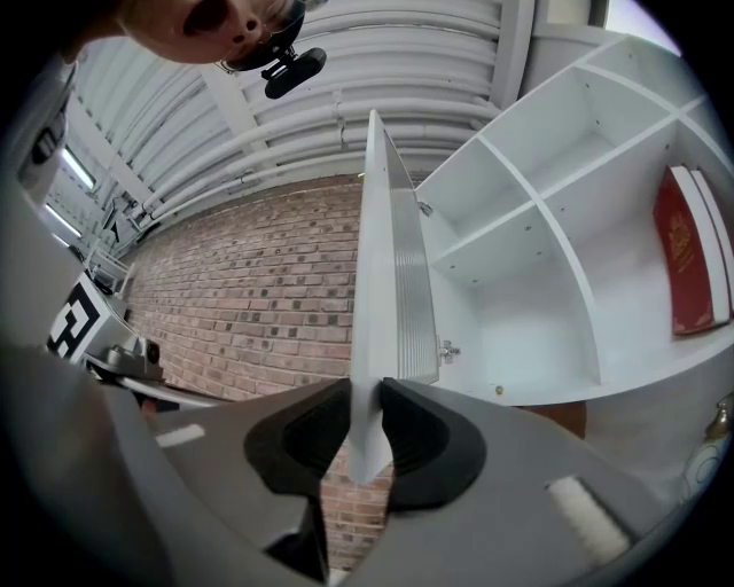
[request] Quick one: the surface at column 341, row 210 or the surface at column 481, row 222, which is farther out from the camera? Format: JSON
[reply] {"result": "surface at column 341, row 210"}
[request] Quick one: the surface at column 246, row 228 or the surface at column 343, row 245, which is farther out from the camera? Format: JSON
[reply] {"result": "surface at column 246, row 228"}
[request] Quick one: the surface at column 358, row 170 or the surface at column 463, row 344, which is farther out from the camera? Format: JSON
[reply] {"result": "surface at column 358, row 170"}
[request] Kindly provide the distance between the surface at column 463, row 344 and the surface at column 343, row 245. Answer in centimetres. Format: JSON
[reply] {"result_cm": 65.0}
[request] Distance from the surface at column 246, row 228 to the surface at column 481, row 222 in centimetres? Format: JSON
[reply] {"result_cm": 131.3}
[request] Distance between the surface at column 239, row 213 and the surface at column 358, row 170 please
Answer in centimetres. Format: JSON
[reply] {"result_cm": 95.4}
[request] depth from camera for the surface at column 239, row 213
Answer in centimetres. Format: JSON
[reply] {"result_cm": 107.9}
